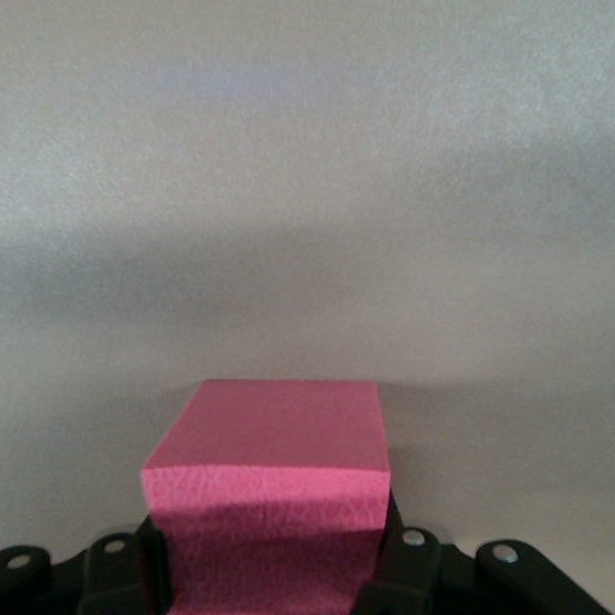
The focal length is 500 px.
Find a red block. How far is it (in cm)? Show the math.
Pixel: (267, 479)
Edges: (146, 497), (387, 497)
Apparent size = 387 - 146 = 241 px
True size ≈ 5.6 cm
Distance = focal length * true size / apparent size = 500 * 5.6 / 241 = 11.6 cm
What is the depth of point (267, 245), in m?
0.159
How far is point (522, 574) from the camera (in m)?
0.099
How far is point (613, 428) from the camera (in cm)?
16.5
